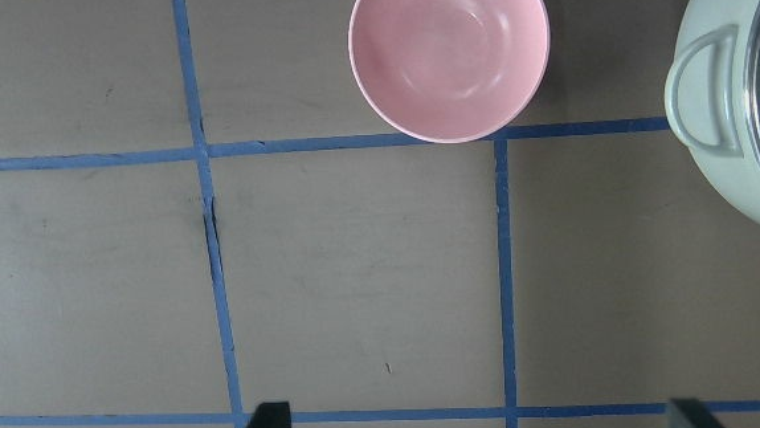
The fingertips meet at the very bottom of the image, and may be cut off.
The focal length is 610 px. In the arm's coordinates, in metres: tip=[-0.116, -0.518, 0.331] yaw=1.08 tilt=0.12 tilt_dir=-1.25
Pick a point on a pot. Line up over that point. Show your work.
Pot: at (758, 77)
Spot straight below the gripper: (477, 188)
Gap right in the picture ~ 0.151 m
Gap up in the picture ~ 0.085 m
Picture right, in the arm's axes = (cos(yaw), sin(yaw)) = (cos(1.08), sin(1.08)) = (0.471, 0.882)
Picture up, in the arm's axes = (-sin(yaw), cos(yaw)) = (-0.882, 0.471)
Move = gap right * picture right + gap up * picture up = 0.151 * (0.471, 0.882) + 0.085 * (-0.882, 0.471) = (-0.004, 0.173) m
Goal = tip + move = (-0.116, -0.518) + (-0.004, 0.173) = (-0.120, -0.345) m
Distance to move = sqrt((-0.004)**2 + 0.173**2) = 0.173 m
Lined up before the move (within 0.02 m)? 0.173 >= 0.02, so no
